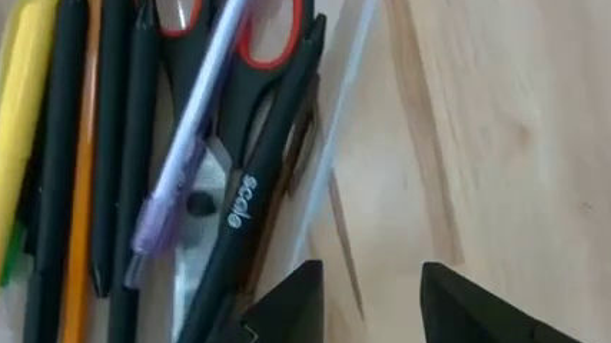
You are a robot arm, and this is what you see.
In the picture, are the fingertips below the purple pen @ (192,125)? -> Yes.
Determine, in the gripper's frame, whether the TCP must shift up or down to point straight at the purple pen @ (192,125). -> Move up.
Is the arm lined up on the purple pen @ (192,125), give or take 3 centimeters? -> No
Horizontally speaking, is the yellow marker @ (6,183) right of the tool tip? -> No
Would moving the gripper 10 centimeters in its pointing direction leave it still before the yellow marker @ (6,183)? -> No
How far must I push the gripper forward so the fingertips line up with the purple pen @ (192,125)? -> I'd say 6.9 centimeters.
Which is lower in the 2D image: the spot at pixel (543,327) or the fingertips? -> The spot at pixel (543,327) is lower in the 2D image.
